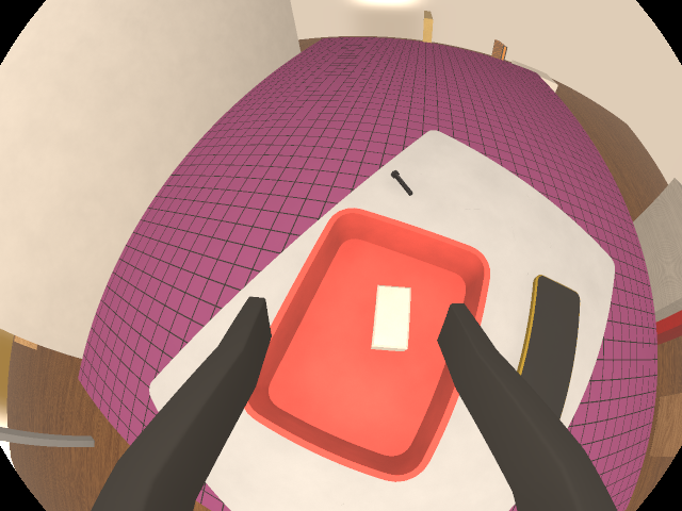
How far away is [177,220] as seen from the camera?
286mm

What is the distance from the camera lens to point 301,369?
7.24 inches

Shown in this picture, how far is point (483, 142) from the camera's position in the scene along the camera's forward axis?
30.4cm

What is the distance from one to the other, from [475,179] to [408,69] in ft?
1.32

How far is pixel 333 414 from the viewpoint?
16.4 cm

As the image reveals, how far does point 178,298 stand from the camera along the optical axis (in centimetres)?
23.0

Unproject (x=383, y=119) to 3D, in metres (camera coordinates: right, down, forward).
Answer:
(0.067, -0.216, 0.342)

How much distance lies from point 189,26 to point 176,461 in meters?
0.72

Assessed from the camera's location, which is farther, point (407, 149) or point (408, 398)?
point (407, 149)

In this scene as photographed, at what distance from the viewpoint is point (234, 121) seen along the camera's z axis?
39.6 cm

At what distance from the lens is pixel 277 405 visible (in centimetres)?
17.1

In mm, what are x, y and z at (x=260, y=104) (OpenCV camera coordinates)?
(-167, -312, 417)

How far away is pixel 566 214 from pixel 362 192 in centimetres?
28.9

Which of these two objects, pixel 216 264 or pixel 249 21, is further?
pixel 249 21

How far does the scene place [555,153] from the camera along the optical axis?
0.952 feet

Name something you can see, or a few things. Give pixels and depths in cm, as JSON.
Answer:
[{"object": "block", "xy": [391, 318], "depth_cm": 17.3}, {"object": "bolt", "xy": [401, 182], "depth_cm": 26.2}, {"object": "phone", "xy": [550, 341], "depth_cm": 16.0}, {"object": "tray", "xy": [335, 357], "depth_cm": 18.7}]

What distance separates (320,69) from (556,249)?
62.2 centimetres

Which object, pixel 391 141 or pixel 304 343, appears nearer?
pixel 304 343
